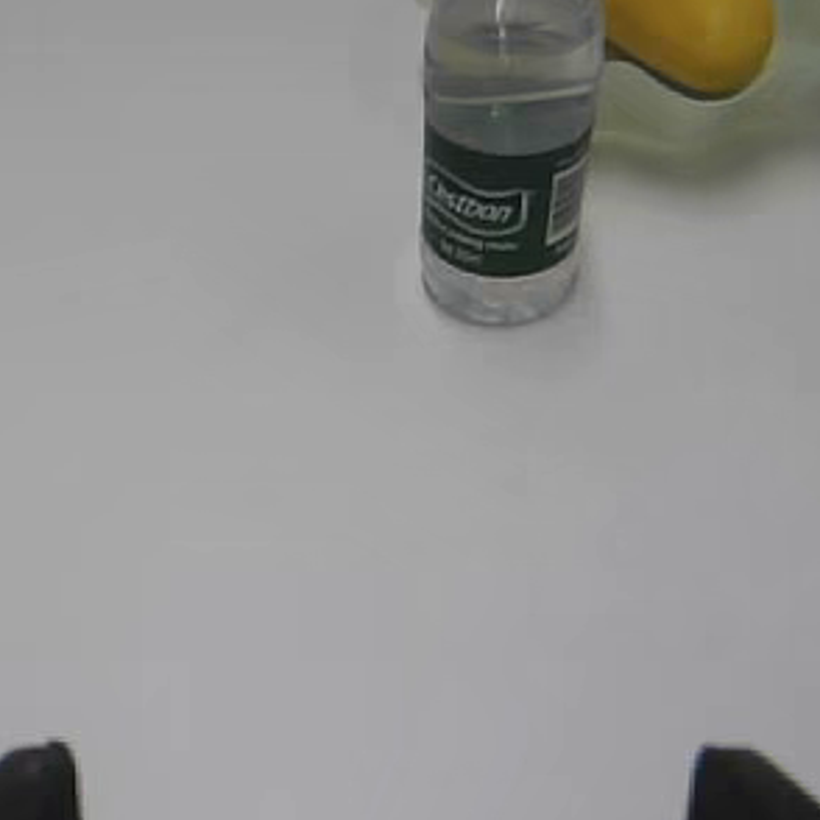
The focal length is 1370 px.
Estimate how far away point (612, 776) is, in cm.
38.5
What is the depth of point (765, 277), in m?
0.526
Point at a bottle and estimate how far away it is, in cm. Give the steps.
Location: (511, 51)
Endpoints: (424, 90), (594, 92)
Size in pixels = sqrt((594 - 424)**2 + (92 - 90)**2) = 170 px
Actual size ~ 5.6 cm
Distance from the camera = focal length * actual size / size in pixels = 1370 * 5.6 / 170 = 45.1 cm
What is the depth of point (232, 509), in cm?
45.3
